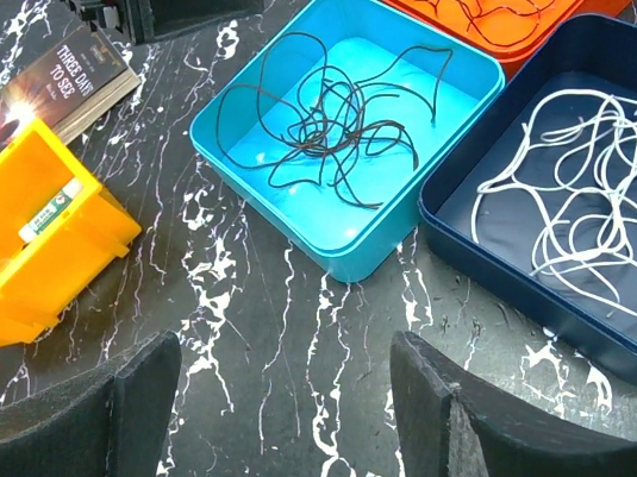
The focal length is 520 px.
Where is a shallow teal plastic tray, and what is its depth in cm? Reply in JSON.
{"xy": [354, 17], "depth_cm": 45.0}
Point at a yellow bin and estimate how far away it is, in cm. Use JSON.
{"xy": [14, 276], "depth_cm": 40.0}
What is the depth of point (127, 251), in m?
0.47
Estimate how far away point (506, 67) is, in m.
0.36
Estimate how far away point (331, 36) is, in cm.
46.5
